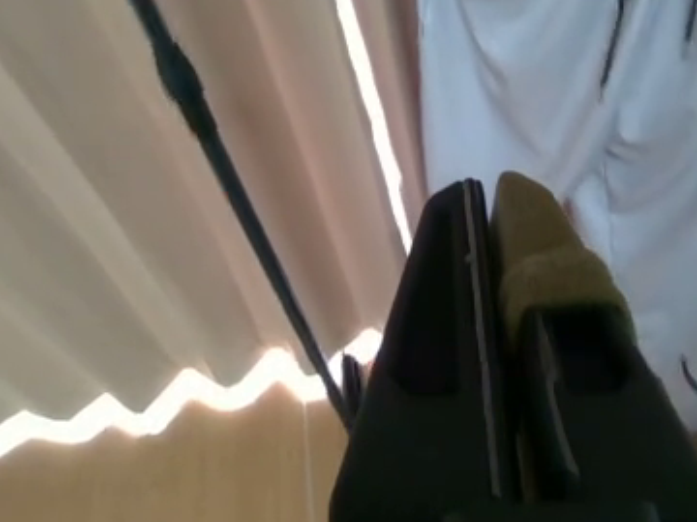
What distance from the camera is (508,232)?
0.352ft

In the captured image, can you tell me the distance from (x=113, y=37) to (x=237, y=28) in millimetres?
153

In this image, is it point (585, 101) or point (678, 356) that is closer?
point (585, 101)

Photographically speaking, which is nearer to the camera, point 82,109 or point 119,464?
point 82,109

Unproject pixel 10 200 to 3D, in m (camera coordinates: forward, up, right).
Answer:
(1.014, 0.091, -0.487)

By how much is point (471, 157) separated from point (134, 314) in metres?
0.730

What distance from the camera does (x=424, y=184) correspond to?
3.144ft

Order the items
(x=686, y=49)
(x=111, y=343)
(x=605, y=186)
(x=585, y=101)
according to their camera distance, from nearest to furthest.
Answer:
(x=686, y=49) < (x=585, y=101) < (x=605, y=186) < (x=111, y=343)

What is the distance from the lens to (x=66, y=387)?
1.342 meters

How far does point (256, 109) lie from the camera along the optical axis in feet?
2.995

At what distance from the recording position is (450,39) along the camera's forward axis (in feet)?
2.473

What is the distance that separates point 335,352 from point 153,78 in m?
0.686

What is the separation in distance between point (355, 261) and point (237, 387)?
40.4 centimetres

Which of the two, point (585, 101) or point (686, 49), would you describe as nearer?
point (686, 49)

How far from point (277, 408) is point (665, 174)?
3.026 ft

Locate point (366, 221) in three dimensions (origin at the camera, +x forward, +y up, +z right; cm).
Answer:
(106.5, 6.6, 3.1)

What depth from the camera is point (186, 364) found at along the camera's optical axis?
1.386 metres

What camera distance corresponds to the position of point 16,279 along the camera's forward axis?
1.090 m

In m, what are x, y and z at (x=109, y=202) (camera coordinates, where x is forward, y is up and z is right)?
(0.959, 0.085, -0.332)

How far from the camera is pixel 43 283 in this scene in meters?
1.125

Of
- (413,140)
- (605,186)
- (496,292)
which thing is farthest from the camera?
(413,140)

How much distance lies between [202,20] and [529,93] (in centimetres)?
40.1

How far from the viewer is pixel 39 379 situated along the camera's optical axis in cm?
131.7
